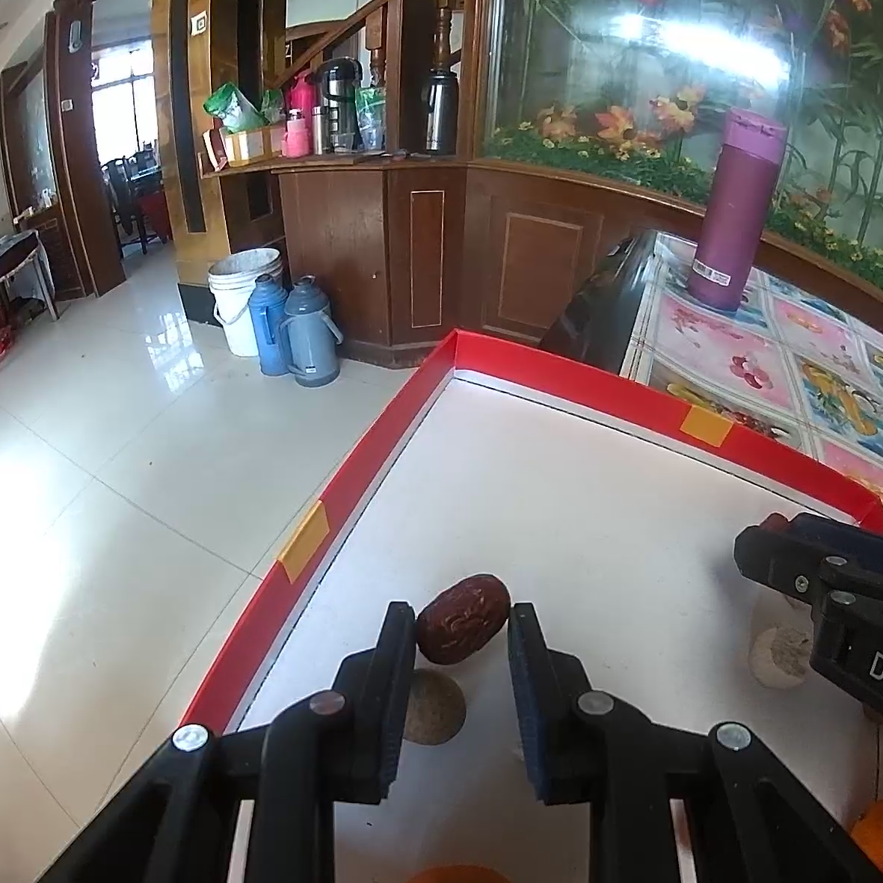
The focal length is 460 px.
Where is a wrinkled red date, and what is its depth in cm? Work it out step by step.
Pixel: (467, 613)
Edge pixels: (444, 590), (482, 647)
Apparent span = √((482 - 444)² + (647 - 590)²) = 69 px
Physical span ≈ 1.9 cm
Depth = focal length × physical span / apparent span = 460 × 1.9 / 69 = 12.7 cm
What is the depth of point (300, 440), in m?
1.33
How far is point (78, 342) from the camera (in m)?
1.82
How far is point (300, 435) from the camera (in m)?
1.34
